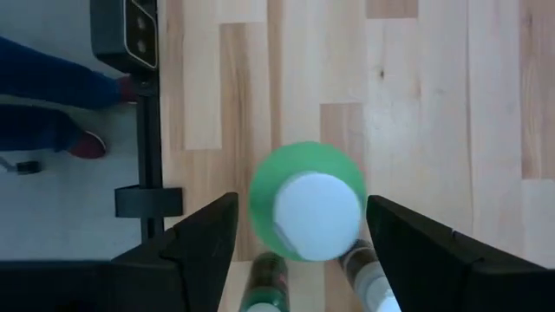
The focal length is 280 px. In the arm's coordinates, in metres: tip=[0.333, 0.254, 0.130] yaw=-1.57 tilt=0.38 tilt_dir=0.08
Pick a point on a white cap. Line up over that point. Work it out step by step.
White cap: pixel (316, 204)
Spot straight below the gripper: (305, 205)
Gap right in the picture ≈ 0.002 m
Gap up in the picture ≈ 0.004 m
Picture right, in the arm's axes = (cos(yaw), sin(yaw)) = (cos(-1.57), sin(-1.57)) = (0.001, -1.000)
Picture up, in the arm's axes = (-sin(yaw), cos(yaw)) = (1.000, 0.001)
Move = gap right × picture right + gap up × picture up = 0.002 × (0.001, -1.000) + 0.004 × (1.000, 0.001) = (0.004, -0.002) m
Target = tip + move = (0.333, 0.254) + (0.004, -0.002) = (0.337, 0.252) m
Length of the move = √(0.004² + (-0.002)²) = 0.004 m
Already lined up (within 0.02 m)? 0.004 < 0.02, so yes
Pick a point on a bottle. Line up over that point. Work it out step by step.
Bottle: pixel (264, 295)
Spot straight below the gripper: (305, 205)
Gap right in the picture ≈ -0.021 m
Gap up in the picture ≈ -0.067 m
Picture right, in the arm's axes = (cos(yaw), sin(yaw)) = (cos(-1.57), sin(-1.57)) = (0.001, -1.000)
Picture up, in the arm's axes = (-sin(yaw), cos(yaw)) = (1.000, 0.001)
Move = gap right × picture right + gap up × picture up = -0.021 × (0.001, -1.000) + (-0.067) × (1.000, 0.001) = (-0.067, 0.021) m
Target = tip + move = (0.333, 0.254) + (-0.067, 0.021) = (0.266, 0.275) m
Length of the move = √((-0.067)² + 0.021²) = 0.070 m
Already lined up (within 0.02 m)? 0.070 ≥ 0.02, so no
